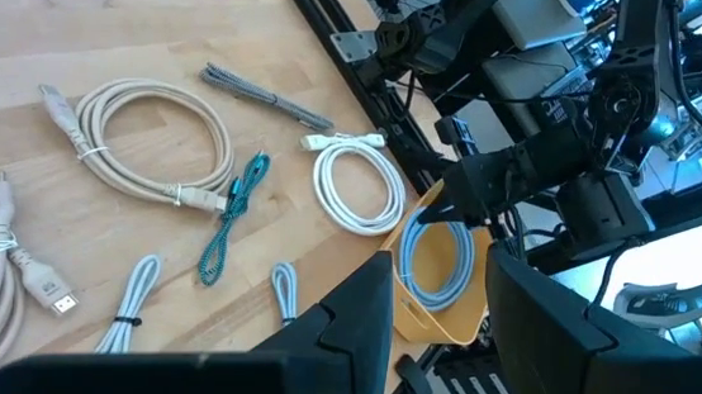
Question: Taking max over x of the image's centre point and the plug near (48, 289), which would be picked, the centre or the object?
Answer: the centre

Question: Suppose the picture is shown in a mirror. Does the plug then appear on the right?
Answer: yes

